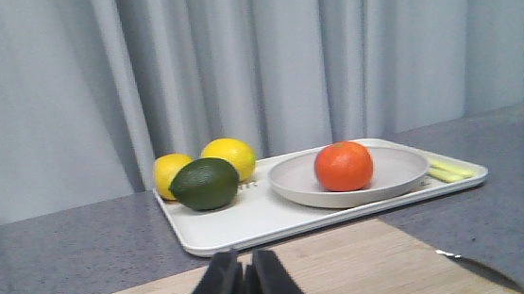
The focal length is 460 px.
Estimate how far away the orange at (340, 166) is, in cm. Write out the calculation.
Actual size ≈ 6.7 cm
Edge pixels: (314, 166), (372, 166)
Size in pixels = 372 - 314 = 58 px
Distance from the camera = focal length * actual size / size in pixels = 460 * 6.7 / 58 = 53.1 cm
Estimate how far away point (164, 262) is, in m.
0.46
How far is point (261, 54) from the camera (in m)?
0.75
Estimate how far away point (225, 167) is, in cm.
55.8
